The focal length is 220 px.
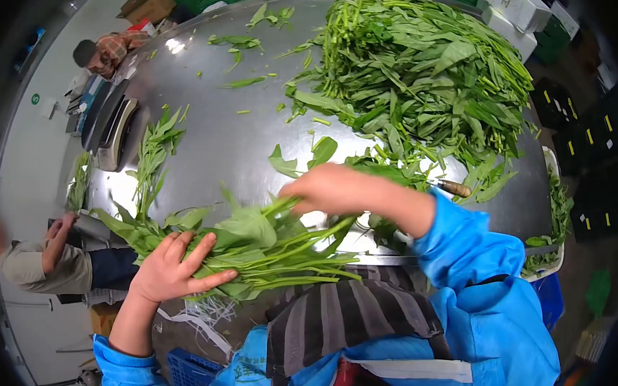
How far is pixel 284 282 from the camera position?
0.33 meters

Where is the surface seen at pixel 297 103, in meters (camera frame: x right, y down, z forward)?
(-0.031, -0.246, 0.577)

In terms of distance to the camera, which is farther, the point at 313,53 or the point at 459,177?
the point at 313,53

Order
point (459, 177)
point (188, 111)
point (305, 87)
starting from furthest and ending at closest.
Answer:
point (188, 111) → point (305, 87) → point (459, 177)

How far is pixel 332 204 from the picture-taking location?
0.902 ft

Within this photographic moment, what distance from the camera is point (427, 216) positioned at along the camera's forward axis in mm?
248

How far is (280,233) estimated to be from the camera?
35.6 centimetres

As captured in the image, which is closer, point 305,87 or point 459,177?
point 459,177

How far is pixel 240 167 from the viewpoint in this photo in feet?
1.91

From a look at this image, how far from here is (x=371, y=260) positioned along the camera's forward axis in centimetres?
44.4

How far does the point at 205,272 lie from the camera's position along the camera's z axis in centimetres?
24.4

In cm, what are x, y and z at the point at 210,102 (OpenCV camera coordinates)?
(-33.1, -30.8, 65.3)

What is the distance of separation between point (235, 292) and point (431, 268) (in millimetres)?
271

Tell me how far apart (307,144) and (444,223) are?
0.40 m

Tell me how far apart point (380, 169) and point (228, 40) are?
0.80 metres

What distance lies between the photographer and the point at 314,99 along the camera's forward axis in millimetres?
566

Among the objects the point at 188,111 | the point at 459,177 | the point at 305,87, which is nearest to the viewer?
the point at 459,177

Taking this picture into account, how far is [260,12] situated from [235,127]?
2.031ft

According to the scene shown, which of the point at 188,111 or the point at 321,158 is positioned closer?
the point at 321,158

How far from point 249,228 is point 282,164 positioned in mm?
306

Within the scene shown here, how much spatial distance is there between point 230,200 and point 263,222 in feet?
0.70

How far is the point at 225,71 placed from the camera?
0.67 metres

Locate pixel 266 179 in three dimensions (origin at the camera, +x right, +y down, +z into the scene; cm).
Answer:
(-10.7, -3.5, 55.8)
